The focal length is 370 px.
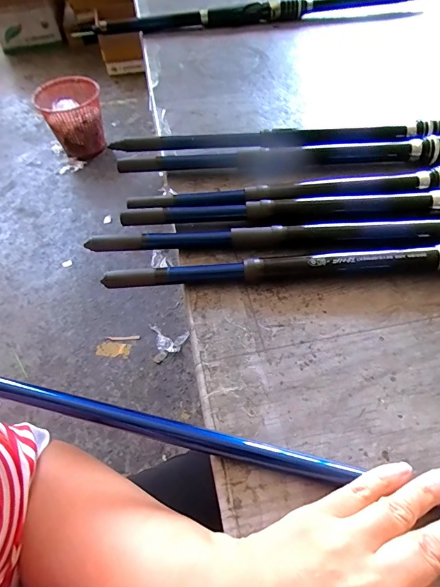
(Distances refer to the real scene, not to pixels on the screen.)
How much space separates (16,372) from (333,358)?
1070 mm

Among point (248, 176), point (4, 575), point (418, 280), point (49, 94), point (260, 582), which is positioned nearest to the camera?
point (260, 582)

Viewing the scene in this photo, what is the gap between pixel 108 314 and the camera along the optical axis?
1210 mm

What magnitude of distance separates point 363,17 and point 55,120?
1190mm

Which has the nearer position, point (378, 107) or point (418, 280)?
point (418, 280)

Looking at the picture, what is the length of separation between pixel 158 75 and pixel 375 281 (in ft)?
1.433

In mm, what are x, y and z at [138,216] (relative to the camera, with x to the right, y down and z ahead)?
(-75, -71, 343)

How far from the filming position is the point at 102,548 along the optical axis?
0.214 m

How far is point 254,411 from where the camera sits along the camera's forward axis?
0.840 ft

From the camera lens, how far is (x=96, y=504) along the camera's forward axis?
0.239 m

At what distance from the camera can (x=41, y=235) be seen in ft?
4.437

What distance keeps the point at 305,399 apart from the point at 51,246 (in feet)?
4.222

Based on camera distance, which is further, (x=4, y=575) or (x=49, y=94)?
(x=49, y=94)

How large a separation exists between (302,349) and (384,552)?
0.134 meters

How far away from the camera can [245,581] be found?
0.172 m

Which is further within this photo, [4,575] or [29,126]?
[29,126]

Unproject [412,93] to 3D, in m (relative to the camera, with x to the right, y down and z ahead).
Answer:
(0.263, -0.273, 0.505)

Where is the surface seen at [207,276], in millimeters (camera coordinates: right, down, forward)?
(-11, -14, 318)

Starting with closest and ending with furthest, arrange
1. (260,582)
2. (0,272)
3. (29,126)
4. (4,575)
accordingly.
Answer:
(260,582)
(4,575)
(0,272)
(29,126)

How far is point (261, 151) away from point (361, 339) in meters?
0.228

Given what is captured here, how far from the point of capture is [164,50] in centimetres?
58.0

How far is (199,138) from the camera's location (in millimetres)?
403

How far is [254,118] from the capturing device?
0.471 m
